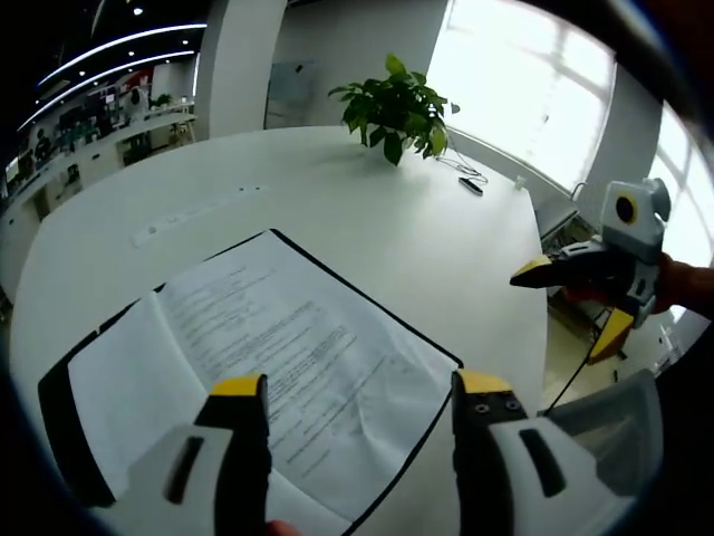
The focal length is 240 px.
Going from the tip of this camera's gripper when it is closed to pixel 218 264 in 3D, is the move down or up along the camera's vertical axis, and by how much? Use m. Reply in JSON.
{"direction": "up", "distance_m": 0.063}

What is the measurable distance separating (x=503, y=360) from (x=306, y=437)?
0.245 meters

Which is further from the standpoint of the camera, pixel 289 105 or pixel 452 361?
pixel 289 105

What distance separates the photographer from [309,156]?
63.6cm

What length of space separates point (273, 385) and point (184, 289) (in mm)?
151

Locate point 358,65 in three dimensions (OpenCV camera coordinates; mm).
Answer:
(-10, -2217, 1864)

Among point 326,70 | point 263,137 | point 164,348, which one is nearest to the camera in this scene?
point 164,348

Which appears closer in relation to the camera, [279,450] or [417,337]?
[279,450]

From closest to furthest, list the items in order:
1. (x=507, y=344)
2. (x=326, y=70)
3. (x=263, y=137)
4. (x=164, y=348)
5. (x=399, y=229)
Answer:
(x=164, y=348)
(x=507, y=344)
(x=399, y=229)
(x=263, y=137)
(x=326, y=70)

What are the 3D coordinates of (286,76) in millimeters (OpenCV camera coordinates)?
(-992, -2588, 2279)

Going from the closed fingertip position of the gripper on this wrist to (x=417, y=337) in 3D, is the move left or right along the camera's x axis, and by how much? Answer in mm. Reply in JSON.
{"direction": "right", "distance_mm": 57}

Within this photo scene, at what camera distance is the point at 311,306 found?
24.0 centimetres

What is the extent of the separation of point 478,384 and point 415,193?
21.68 inches

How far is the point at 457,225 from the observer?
490mm

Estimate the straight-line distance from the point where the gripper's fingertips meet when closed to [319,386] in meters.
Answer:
0.083

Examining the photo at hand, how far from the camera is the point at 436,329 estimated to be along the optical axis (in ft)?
0.857

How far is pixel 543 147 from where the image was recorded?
141.5 cm

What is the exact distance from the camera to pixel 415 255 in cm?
36.5

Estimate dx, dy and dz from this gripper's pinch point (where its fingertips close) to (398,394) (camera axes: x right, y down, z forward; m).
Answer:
(0.031, 0.052, 0.066)

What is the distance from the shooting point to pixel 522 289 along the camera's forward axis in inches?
14.33

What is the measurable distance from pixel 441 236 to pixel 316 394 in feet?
1.191

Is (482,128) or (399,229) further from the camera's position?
(482,128)

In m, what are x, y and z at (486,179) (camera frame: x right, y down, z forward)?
(0.659, -0.459, 1.027)

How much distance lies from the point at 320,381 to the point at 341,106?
2.824 meters

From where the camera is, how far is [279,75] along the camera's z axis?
90.50 inches

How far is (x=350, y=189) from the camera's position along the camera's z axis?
50.0 cm

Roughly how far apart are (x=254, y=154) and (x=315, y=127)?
62.0 centimetres
